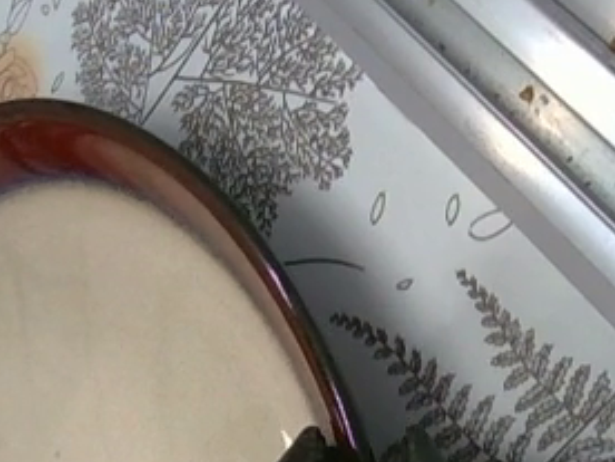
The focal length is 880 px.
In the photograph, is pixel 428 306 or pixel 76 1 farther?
pixel 76 1

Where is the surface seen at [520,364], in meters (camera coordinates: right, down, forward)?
(0.035, 0.022, 0.139)

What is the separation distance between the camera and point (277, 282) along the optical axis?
149 millimetres

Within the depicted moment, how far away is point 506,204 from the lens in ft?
0.47

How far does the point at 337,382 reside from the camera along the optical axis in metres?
0.14

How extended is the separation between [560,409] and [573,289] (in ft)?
0.06

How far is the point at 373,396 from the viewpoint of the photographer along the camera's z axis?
0.514 feet

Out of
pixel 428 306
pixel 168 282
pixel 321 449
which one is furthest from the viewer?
pixel 168 282

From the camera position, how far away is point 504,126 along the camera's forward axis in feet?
0.49

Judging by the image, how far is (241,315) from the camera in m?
0.16

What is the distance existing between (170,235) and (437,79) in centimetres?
5.9

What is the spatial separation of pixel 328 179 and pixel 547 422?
6.1 cm

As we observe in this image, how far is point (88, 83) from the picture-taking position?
0.701 feet

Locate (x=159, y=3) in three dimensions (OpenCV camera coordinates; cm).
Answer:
(-3.2, -4.9, 19.9)

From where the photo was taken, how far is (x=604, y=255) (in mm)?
135

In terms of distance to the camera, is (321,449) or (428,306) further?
(428,306)

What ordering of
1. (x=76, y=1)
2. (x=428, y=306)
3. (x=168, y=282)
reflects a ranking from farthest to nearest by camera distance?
(x=76, y=1) → (x=168, y=282) → (x=428, y=306)

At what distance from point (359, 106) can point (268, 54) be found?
0.084 feet

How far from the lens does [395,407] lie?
154mm

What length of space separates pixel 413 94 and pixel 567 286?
46 millimetres

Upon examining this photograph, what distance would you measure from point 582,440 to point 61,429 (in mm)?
119

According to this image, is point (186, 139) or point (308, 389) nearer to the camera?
point (308, 389)

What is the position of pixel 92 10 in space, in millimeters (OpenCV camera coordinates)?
(-49, -50, 213)
